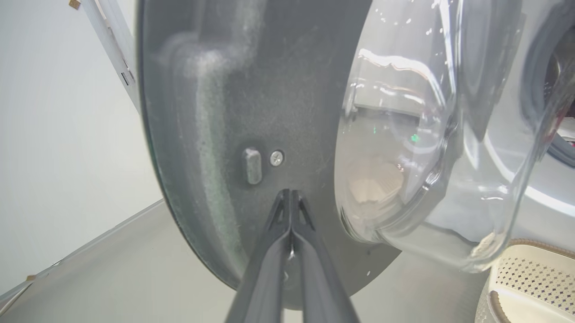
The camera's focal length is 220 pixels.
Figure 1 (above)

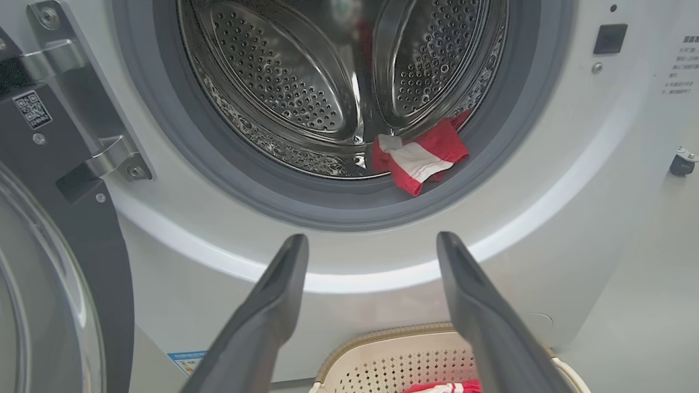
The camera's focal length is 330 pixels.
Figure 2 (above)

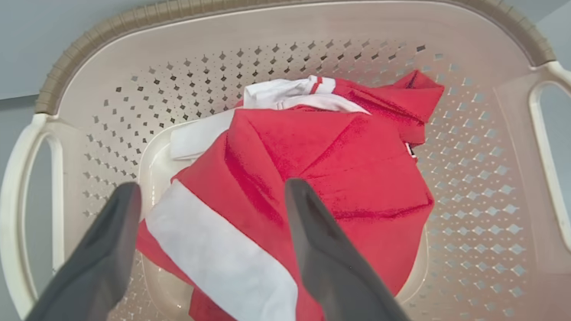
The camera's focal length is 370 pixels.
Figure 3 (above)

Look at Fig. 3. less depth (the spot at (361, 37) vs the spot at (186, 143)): the spot at (361, 37)
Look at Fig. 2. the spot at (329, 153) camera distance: 13.4 inches
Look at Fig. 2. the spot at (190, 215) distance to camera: 12.9 inches
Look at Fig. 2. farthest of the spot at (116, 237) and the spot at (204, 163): the spot at (204, 163)
